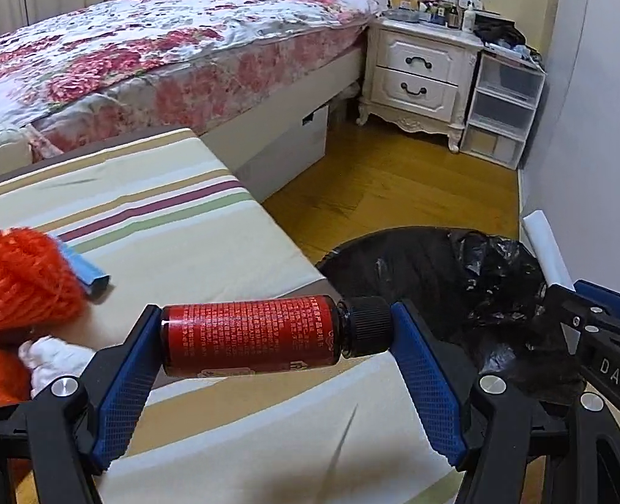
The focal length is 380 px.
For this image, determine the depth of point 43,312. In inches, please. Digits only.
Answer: 6.6
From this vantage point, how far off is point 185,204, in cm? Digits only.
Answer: 27.7
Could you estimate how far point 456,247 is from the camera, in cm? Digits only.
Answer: 38.8
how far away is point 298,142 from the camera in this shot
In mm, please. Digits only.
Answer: 1339
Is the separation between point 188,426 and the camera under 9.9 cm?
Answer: No.
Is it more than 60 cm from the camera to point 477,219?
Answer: Yes.
